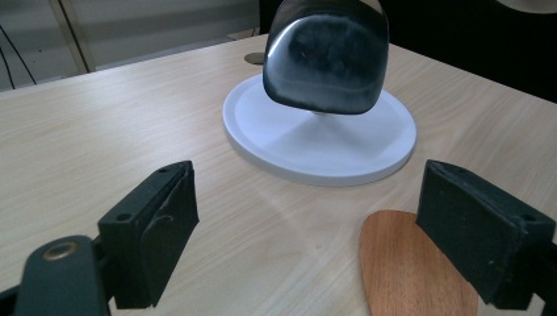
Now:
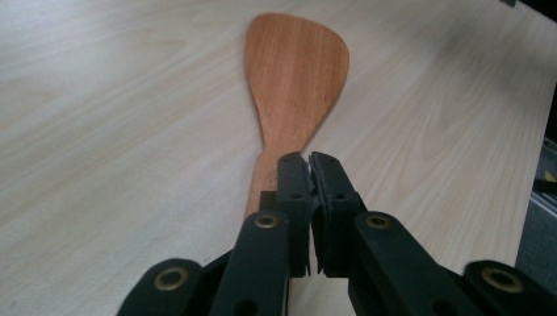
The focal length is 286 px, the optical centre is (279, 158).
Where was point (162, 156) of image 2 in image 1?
out of view
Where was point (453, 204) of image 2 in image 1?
out of view
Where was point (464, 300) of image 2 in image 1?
on the gripper
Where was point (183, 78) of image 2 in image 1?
[302, 303]
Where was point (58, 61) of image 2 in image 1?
[194, 287]
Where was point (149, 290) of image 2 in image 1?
on the gripper
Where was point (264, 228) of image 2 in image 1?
on the gripper
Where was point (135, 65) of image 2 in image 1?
[258, 288]
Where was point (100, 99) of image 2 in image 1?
out of view
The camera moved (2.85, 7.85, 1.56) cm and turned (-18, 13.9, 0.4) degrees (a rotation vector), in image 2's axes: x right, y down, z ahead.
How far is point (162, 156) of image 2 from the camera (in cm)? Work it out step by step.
Match in image 1: out of view, so can't triangulate
Depth: about 14.3 cm
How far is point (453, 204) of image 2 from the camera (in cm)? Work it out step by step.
Match in image 1: out of view, so can't triangulate
Depth: about 17.2 cm
